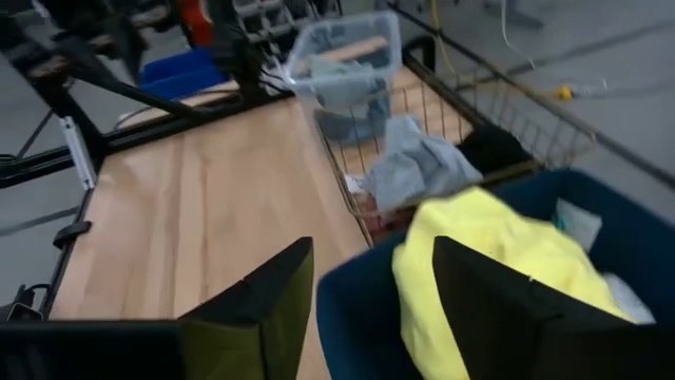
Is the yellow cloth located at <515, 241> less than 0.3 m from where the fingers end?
yes
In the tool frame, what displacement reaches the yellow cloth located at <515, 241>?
0.120 m to the right; 0.067 m down; 0.128 m forward
